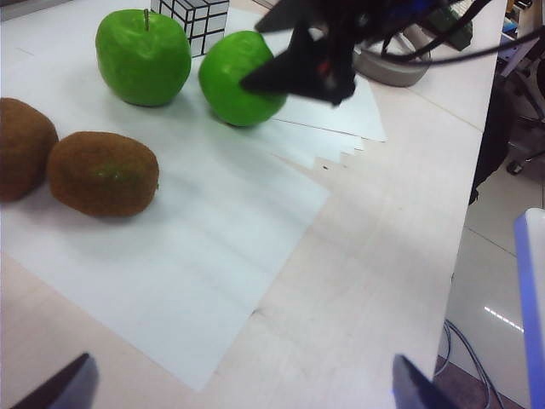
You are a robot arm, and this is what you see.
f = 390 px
Query: Estimate the camera's range to the apples at [238, 85]. Give it in mm.
Result: 326 mm
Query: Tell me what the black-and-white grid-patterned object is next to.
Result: It is next to the green apple with a stem, just behind it.
Query: How far back from the lens is the surface at [402, 106] in mm?
Result: 502 mm
Query: Depth comparison between the surface at [3, 276] and the surface at [146, 203]: which is farther?
Result: the surface at [146, 203]
Query: Could you figure out which of the surface at [236, 377] and the surface at [388, 149] is farther away?
Result: the surface at [388, 149]
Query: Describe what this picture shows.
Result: A black robotic gripper reaches toward a round green fruit on a light wooden table, with a green apple, two fuzzy brown fruits and a grid-patterned object on or near sheets of white paper.
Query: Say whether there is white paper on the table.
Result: Yes, there is.
